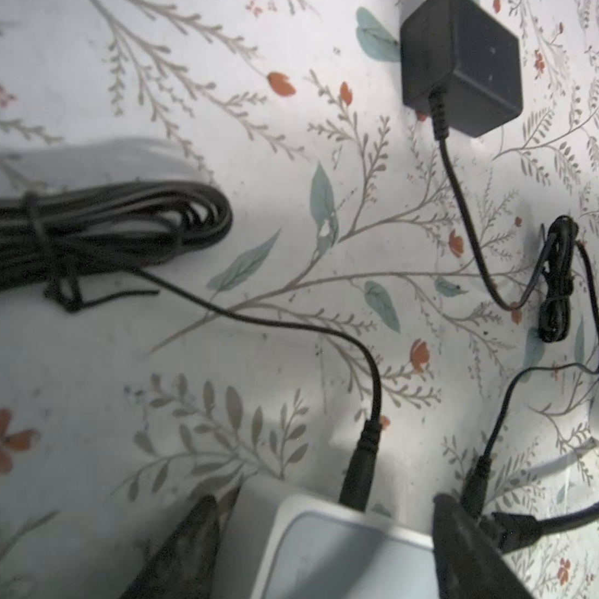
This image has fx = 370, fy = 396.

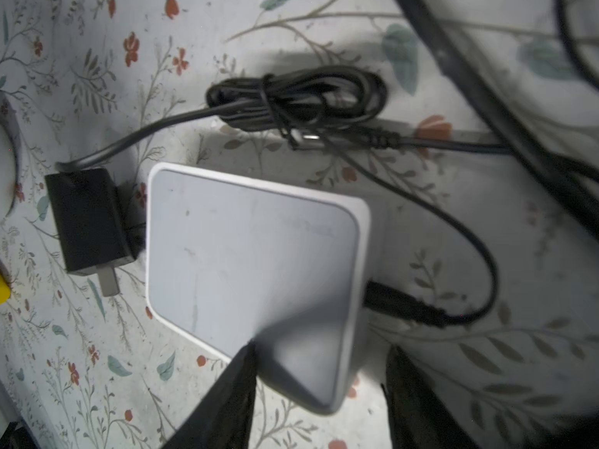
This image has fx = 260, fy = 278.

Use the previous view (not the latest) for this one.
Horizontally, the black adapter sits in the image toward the right.
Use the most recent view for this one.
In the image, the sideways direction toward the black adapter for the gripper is left.
